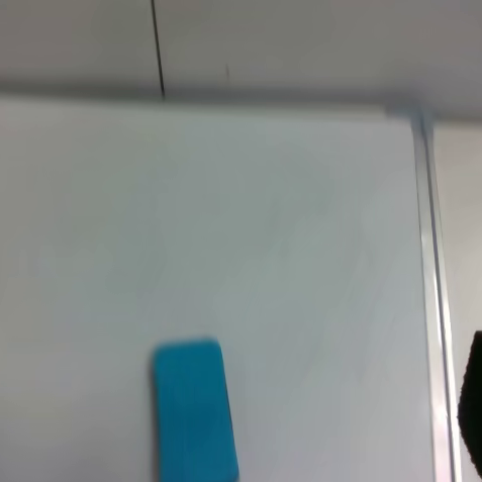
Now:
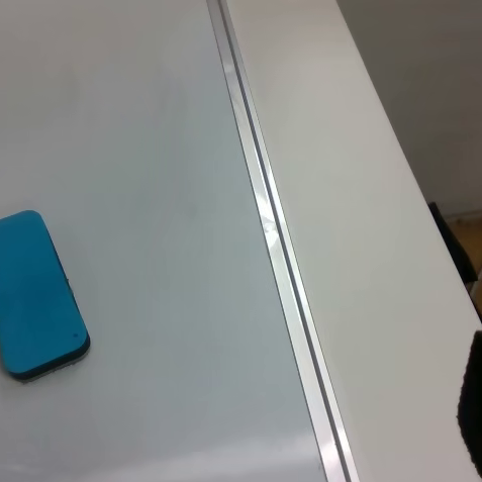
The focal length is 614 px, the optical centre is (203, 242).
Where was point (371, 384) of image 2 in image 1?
out of view
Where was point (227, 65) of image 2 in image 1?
[425, 234]
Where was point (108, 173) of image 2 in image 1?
[288, 317]
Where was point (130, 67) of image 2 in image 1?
[329, 217]
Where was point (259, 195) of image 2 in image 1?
[433, 378]
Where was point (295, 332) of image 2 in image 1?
out of view
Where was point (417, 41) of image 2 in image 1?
out of view
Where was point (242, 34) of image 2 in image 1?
[445, 205]
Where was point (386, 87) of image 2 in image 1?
out of view
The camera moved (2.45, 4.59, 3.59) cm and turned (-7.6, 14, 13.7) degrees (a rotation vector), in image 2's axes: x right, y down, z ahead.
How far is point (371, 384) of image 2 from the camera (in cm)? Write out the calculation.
Same point in image 1: out of view, so can't triangulate
Depth by eye ≈ 39.8 cm
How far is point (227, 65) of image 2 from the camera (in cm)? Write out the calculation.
Same point in image 1: (425, 234)
Lens distortion: small
With the camera's turn undone = (425, 234) rotated by (7.6, -14, -13.7) degrees = (252, 122)
Shift in y = 122 - 65 = 57 px
Pixels from centre = 122 - 242 = -120 px
Depth = (focal length · move down - pixels from centre · move ahead) / shift = (614 · 4.59 - (-120) · 3.59) / 57 = (2818.26 - (-430.8)) / 57 = 3249.06 / 57 = 57.0 cm
